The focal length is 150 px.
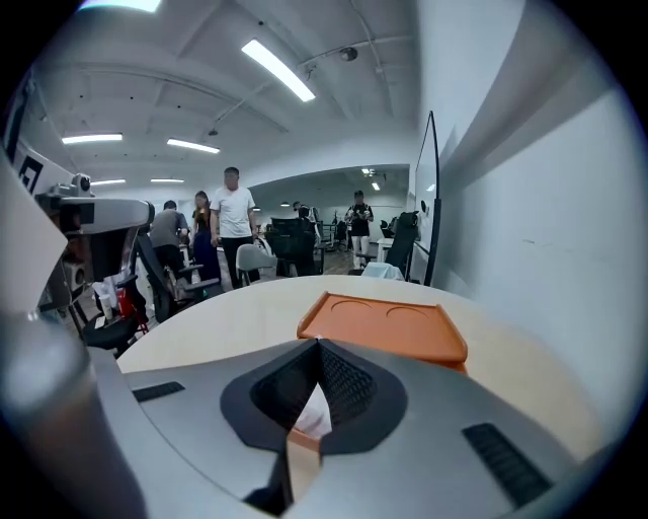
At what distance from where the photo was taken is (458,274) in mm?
927

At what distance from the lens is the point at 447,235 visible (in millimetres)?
1265

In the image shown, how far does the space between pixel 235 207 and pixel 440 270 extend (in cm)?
248.2

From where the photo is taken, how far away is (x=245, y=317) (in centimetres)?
38.4

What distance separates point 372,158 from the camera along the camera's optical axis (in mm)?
2471

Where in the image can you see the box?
[385, 326]

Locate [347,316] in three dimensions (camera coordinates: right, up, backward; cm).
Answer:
(4.5, -9.8, -26.0)

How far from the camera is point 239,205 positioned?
68.86 inches

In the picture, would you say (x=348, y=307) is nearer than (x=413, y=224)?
Yes

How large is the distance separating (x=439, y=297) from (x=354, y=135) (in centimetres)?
329.8

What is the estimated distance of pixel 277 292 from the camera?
1.742ft

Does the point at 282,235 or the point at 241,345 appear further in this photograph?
the point at 282,235

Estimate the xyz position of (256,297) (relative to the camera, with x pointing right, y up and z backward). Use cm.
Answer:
(-22.3, -12.3, -48.8)

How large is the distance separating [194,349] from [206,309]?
165 millimetres

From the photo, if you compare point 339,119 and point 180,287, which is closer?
point 180,287

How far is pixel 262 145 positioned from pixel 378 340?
4.83 m

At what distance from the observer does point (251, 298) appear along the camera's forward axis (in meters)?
0.48

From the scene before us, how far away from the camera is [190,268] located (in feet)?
3.82

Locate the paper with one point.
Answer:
[311,413]
